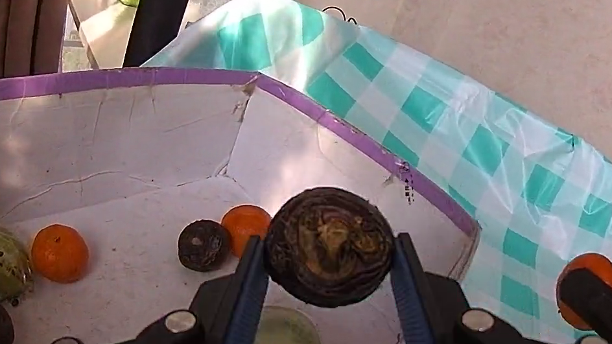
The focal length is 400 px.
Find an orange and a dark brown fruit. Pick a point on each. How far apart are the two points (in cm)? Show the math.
Orange: at (60, 249), depth ~ 20.7 cm
Dark brown fruit: at (327, 243), depth ~ 11.0 cm
Offset across the image ~ 17.7 cm
Depth offset = 20.7 - 11.0 = 9.7 cm
Distance = sqrt(offset across the image**2 + depth offset**2) = sqrt(17.7**2 + 9.7**2) = 20.2 cm
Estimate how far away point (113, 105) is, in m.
0.270
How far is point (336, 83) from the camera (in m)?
0.517
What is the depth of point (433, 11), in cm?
105.3
